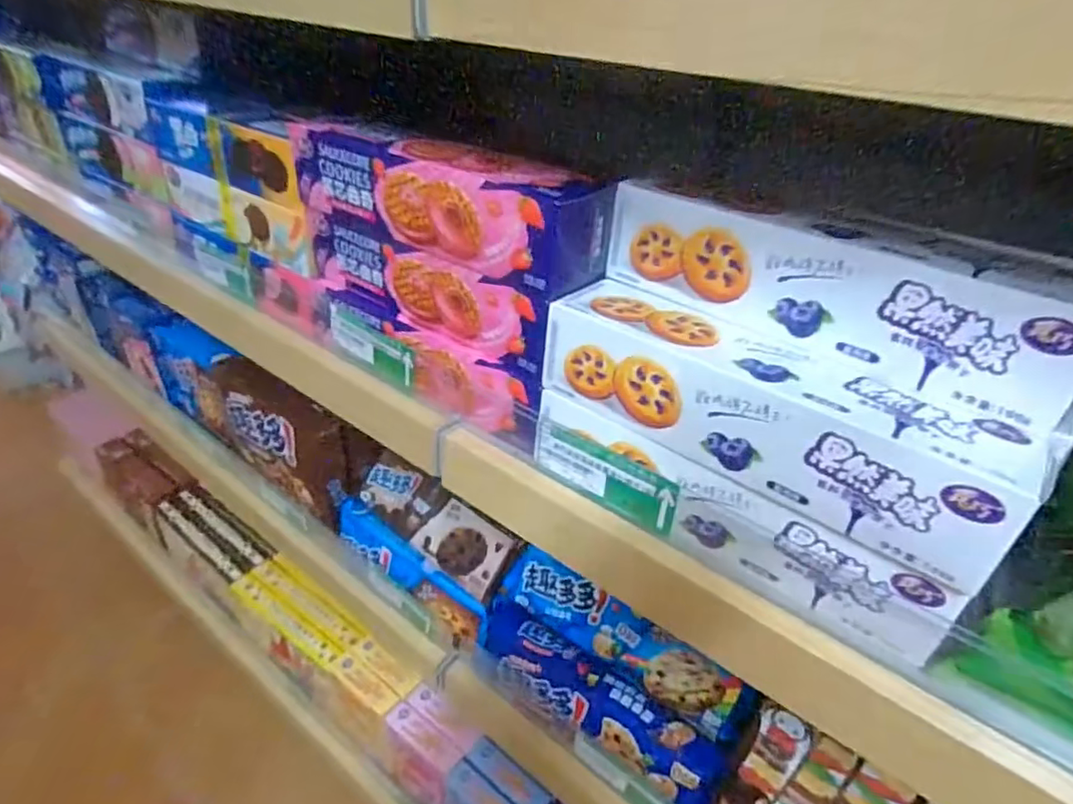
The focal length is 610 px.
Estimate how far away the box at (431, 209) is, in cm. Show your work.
Edge pixels: (300, 194), (608, 245)
Real span ≈ 19.7 cm
Span in the image = √((608 − 300)² + (245 − 194)²) = 312 px
Distance from the camera = focal length × real span ÷ span in the image = 610 × 19.7 ÷ 312 = 38.5 cm
